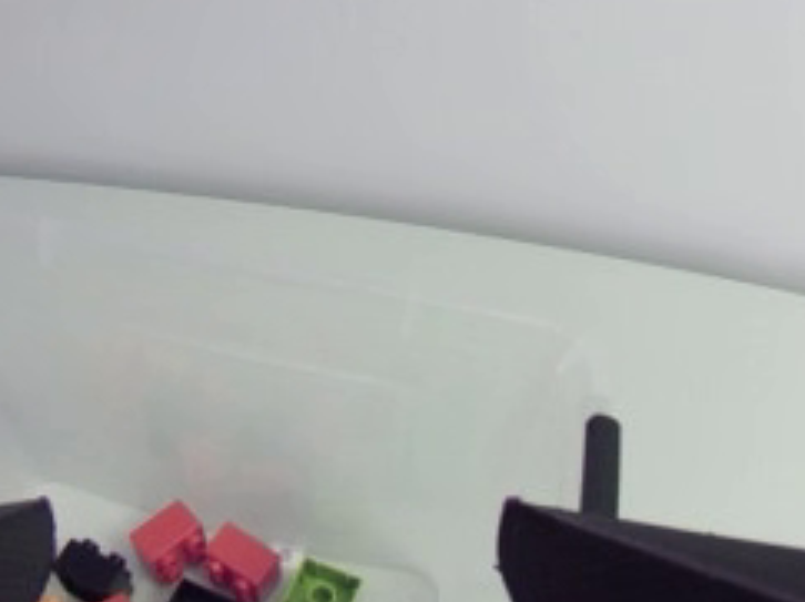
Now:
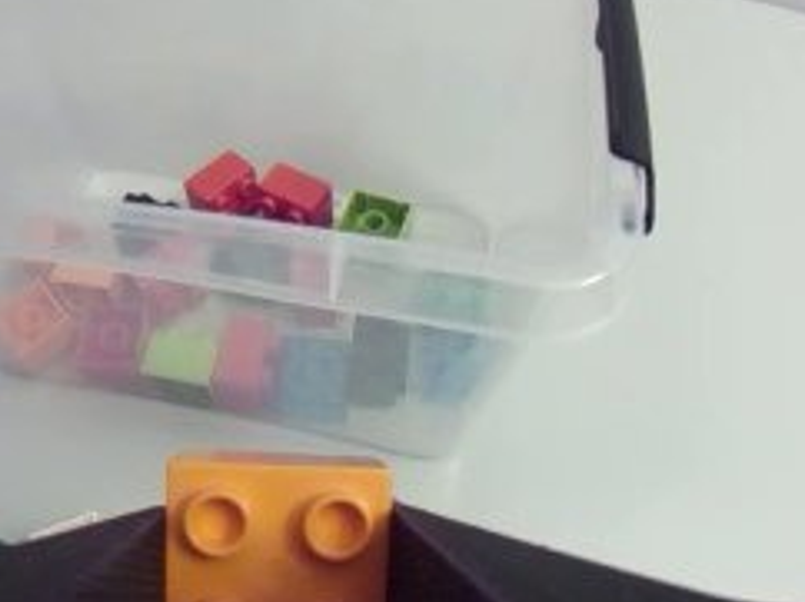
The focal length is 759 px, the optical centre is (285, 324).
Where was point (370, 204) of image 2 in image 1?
[320, 574]
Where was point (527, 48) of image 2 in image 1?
[498, 450]
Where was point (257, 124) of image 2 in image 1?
[208, 470]
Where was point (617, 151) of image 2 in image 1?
out of view
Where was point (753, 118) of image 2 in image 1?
[728, 431]
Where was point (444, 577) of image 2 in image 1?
on the gripper
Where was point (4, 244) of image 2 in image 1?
out of view
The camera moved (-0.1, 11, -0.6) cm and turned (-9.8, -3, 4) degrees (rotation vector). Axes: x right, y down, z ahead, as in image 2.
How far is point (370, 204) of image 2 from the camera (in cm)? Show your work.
In image 1: (320, 574)
Lens distortion: too large to triangulate
Depth by eye ≈ 37.3 cm
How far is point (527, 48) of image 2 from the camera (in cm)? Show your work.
In image 1: (498, 450)
Lens distortion: too large to triangulate
Depth by eye ≈ 29.2 cm
